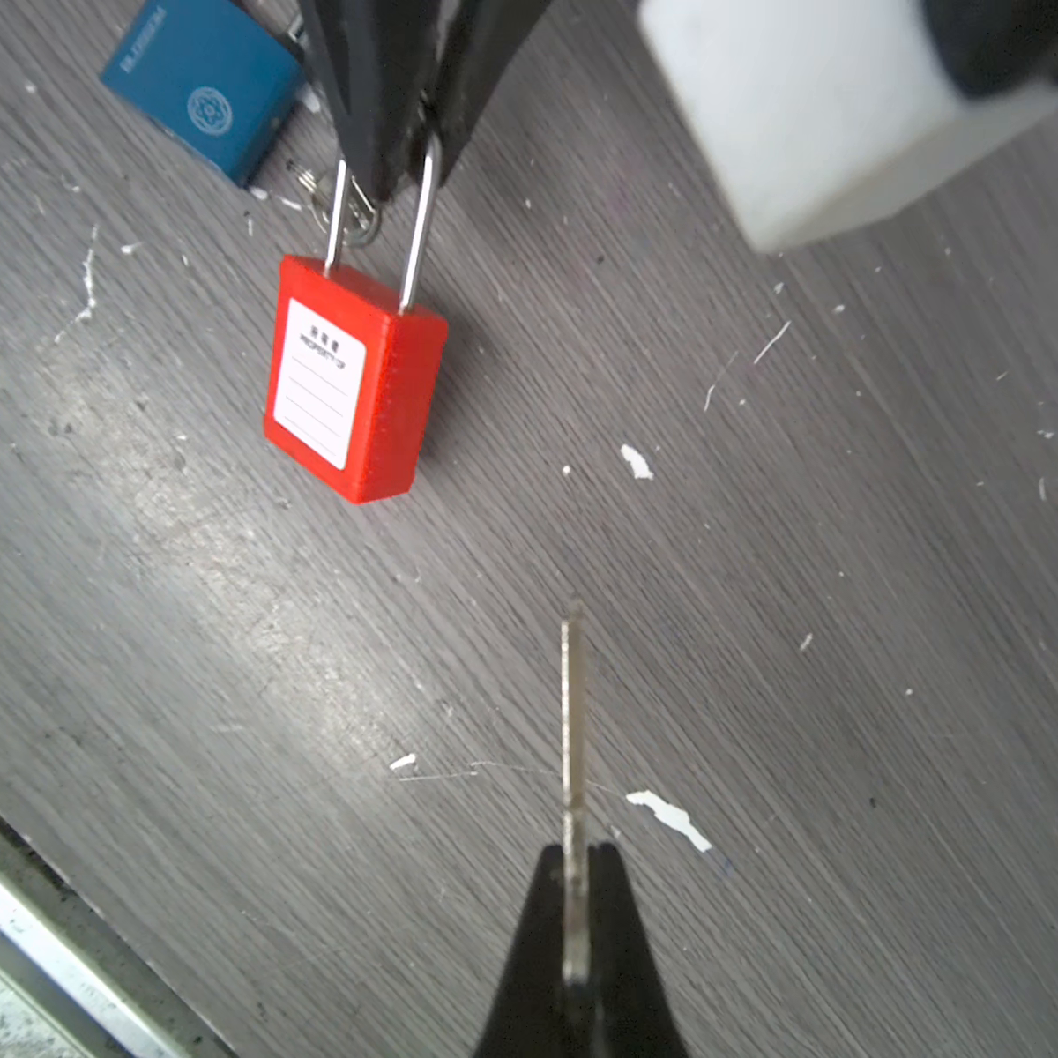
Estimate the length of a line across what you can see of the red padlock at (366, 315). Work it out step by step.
Real span: about 4.1 cm
Edges: (278, 306), (446, 324)
Span in the image = sqrt((446 - 278)^2 + (324 - 306)^2) = 169 px
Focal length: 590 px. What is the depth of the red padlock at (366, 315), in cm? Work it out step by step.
Depth = focal length * real span / span in the image = 590 * 4.1 / 169 = 14.3 cm
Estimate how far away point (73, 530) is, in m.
0.170
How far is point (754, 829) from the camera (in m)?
0.204
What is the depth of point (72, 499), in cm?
16.9
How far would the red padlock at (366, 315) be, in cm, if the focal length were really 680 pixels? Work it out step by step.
Depth = focal length * real span / span in the image = 680 * 4.1 / 169 = 16.5 cm
